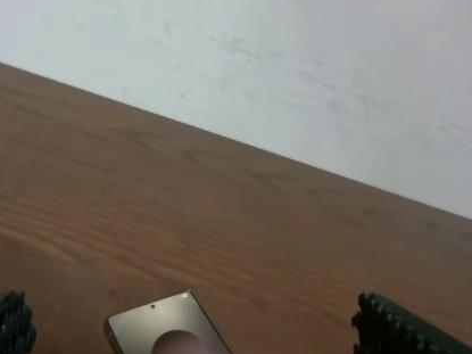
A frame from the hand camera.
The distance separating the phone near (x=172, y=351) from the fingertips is 19 centimeters.
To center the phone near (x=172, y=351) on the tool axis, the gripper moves 2 centimeters to the left and 15 centimeters down.
